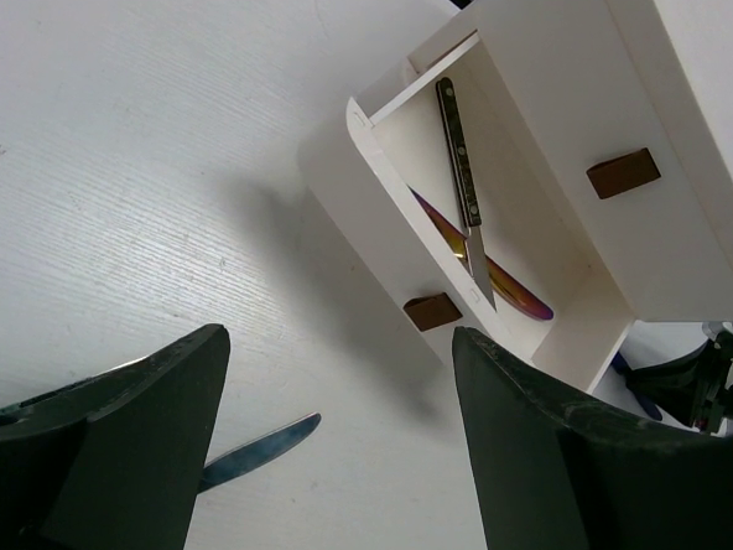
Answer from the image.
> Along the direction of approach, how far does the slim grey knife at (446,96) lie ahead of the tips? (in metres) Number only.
0.264
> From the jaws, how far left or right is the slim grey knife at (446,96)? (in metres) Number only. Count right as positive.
0.072
